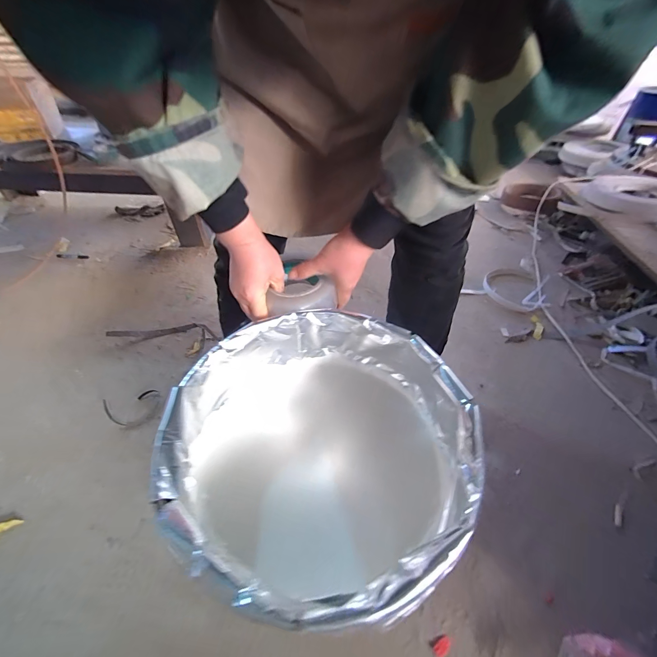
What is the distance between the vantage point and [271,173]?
40.1 cm

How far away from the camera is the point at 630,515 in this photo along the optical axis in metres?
0.56

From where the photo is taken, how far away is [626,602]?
1.570ft

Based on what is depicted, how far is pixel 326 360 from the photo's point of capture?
439mm

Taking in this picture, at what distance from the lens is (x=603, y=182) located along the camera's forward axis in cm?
116.4

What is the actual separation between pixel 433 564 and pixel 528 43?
34.5 centimetres

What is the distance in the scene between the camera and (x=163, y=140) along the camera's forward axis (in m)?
0.25

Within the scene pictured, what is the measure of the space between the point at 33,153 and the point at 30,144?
0.11 meters

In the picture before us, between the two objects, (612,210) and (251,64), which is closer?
(251,64)

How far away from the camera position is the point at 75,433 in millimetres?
664

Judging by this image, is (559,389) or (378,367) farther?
(559,389)

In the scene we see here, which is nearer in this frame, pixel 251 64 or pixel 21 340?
pixel 251 64

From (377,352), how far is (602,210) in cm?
128.4

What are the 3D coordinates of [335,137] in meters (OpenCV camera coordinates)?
(0.009, -0.235, 0.370)

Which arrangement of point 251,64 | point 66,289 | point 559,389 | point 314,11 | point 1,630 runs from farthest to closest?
point 66,289
point 559,389
point 1,630
point 251,64
point 314,11

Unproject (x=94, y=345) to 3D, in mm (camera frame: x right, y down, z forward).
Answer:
(-667, 48, 856)

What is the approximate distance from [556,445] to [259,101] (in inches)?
34.19

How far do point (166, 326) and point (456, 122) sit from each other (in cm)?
91.9

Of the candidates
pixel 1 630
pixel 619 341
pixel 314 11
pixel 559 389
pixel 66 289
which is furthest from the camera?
pixel 66 289

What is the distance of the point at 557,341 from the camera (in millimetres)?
889

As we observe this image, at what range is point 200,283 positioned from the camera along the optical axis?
106.1 centimetres

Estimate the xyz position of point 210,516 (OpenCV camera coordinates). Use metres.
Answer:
(-0.117, 0.187, 0.299)

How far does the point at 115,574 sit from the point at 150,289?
815 mm
